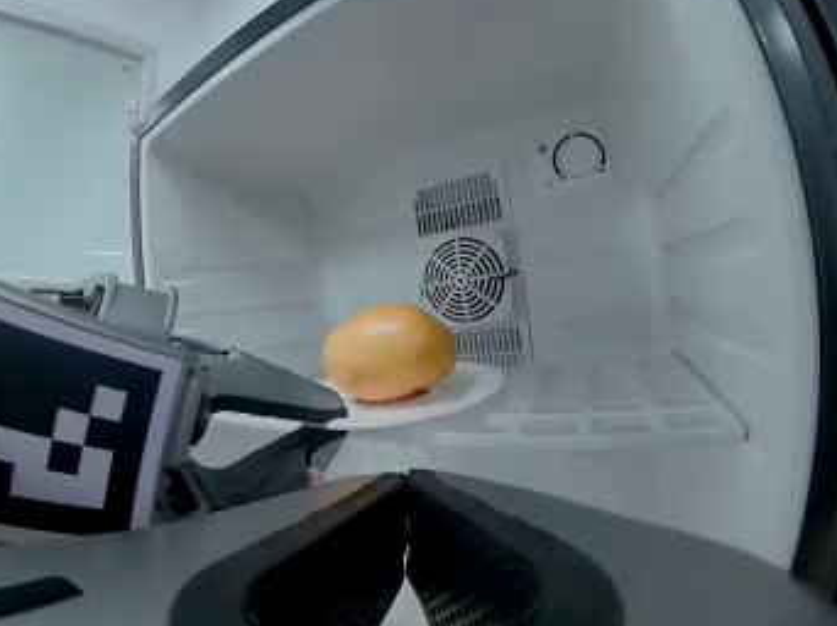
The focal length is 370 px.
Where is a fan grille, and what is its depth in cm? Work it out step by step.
Location: (466, 277)
Endpoints: (434, 250), (493, 309)
Size in the image = sqrt((493 - 434)**2 + (309 - 250)**2) = 83 px
True size ~ 8.5 cm
Distance from the camera = focal length * true size / size in the image = 370 * 8.5 / 83 = 37.9 cm
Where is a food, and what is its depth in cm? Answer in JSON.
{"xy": [387, 350], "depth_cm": 23.5}
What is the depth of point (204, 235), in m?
0.306
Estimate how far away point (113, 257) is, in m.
1.278
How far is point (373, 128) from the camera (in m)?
0.301
